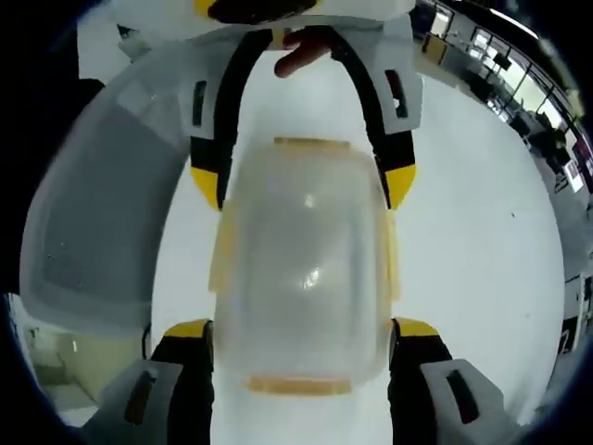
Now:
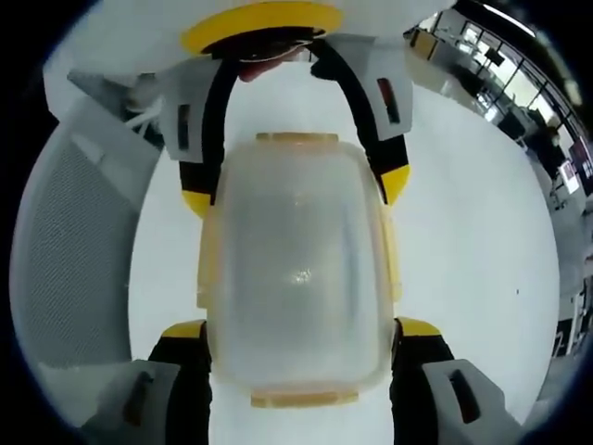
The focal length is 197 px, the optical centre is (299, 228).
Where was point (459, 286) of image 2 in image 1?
[452, 179]
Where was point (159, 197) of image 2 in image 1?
hidden
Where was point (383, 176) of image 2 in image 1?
on the gripper
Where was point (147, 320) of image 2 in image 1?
hidden
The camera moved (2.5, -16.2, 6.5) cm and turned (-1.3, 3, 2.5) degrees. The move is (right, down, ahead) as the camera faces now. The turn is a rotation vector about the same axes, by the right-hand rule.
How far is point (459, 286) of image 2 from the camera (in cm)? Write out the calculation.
Same point in image 1: (452, 179)
Lens distortion: too large to triangulate
Depth ≈ 17.4 cm
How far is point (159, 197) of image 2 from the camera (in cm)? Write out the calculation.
Same point in image 1: hidden, so can't triangulate
Depth ≈ 19.4 cm
